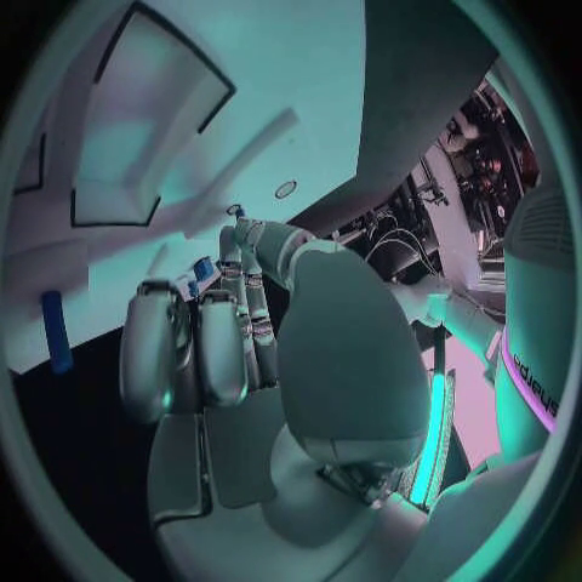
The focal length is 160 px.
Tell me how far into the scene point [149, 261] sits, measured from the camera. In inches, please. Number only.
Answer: 4.6
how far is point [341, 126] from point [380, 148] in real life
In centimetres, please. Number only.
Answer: 10.5
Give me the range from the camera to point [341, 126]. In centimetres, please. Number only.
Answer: 10.1
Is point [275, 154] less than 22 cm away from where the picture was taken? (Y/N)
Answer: Y
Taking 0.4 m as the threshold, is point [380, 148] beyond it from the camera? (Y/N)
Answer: N
